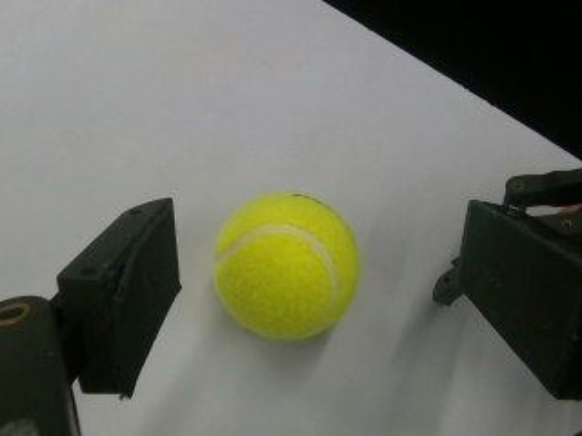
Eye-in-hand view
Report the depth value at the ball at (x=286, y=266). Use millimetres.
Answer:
155 millimetres
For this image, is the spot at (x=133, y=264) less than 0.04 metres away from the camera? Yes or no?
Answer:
no
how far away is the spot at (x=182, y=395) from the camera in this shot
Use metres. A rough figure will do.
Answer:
0.18 metres
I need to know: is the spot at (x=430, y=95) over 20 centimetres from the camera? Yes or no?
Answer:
yes
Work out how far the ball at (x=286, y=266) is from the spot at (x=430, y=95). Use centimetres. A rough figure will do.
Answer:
24 centimetres
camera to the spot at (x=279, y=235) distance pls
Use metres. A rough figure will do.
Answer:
0.16 metres
